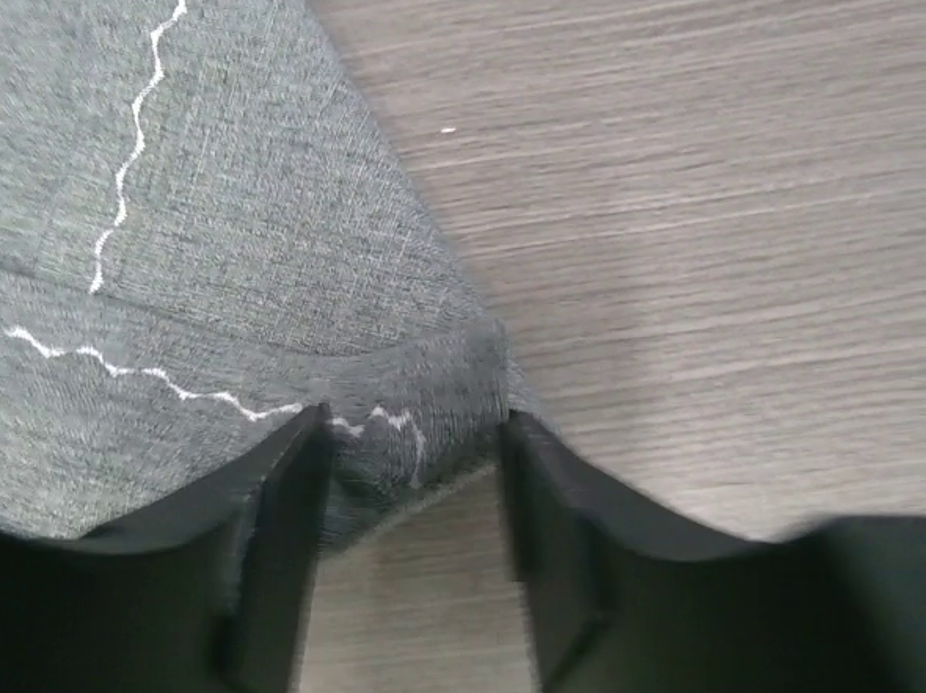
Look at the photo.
[INFO] the cloth seen at [181, 242] left/right of gripper: Left.
[INFO] the cloth seen at [181, 242] ahead of fingertips along the tool axis: 6.7 cm.
